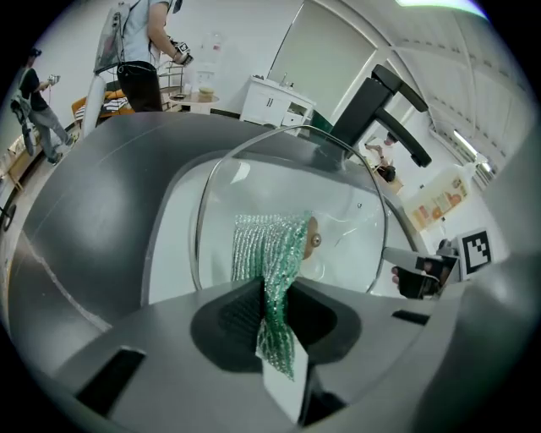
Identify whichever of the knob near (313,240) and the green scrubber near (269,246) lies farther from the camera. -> the knob
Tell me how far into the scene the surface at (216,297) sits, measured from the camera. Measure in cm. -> 6.2 cm
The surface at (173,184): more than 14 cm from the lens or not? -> nope
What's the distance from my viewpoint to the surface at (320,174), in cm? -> 18.0 cm
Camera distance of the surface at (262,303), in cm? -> 9.1 cm
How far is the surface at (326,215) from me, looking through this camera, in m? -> 0.246 m
